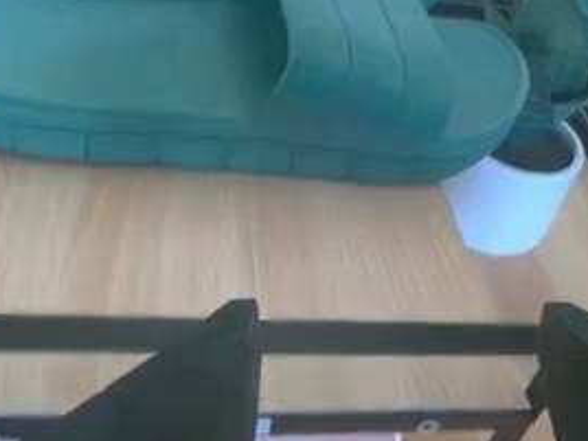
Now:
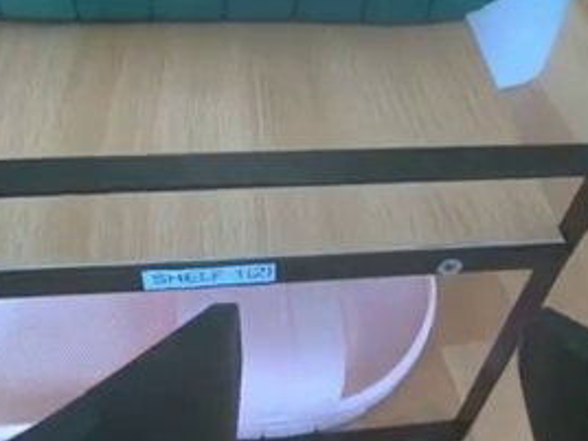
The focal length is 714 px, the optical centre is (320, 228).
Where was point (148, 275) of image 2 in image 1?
hidden
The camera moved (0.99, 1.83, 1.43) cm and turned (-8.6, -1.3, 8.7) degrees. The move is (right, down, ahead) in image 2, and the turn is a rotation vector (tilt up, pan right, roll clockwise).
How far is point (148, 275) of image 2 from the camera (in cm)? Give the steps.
Match in image 1: hidden, so can't triangulate
Depth ~ 19.2 cm
